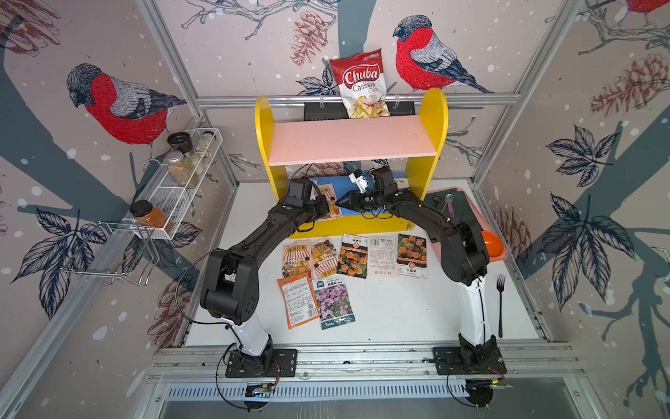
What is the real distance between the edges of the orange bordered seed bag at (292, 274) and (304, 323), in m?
0.17
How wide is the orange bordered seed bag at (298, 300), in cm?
10.7
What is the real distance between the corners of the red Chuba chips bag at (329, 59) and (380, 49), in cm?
18.1
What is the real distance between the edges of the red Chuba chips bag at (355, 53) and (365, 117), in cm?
20.9
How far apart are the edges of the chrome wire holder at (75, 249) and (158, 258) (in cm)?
23.6
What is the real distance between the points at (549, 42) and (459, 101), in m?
0.29
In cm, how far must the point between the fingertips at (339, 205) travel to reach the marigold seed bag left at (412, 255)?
34.2
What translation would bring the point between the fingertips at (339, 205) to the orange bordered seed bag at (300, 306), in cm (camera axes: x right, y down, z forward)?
-12.9, 33.9, -7.6
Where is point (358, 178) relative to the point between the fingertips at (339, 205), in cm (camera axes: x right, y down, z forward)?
6.7, -9.3, -3.7
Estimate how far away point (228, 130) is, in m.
1.07
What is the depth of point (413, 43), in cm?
84.0
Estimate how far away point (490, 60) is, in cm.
86.9
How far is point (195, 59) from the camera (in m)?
0.85
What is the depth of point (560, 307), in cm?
80.9
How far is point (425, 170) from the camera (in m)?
0.80
